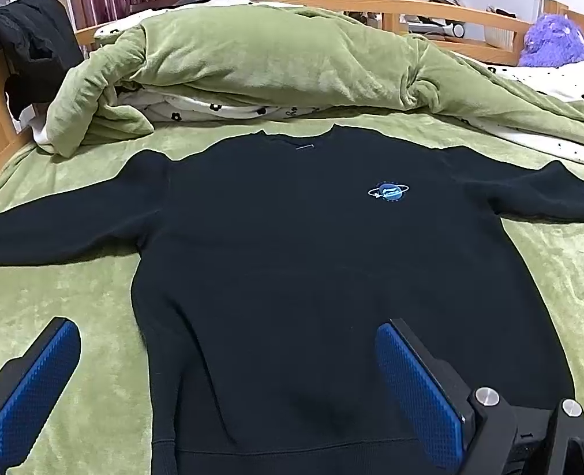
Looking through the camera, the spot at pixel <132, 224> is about 472 mm away.
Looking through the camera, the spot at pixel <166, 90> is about 729 mm away.
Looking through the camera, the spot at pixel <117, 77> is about 655 mm away.
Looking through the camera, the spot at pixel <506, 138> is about 735 mm away.
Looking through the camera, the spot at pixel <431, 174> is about 590 mm away.
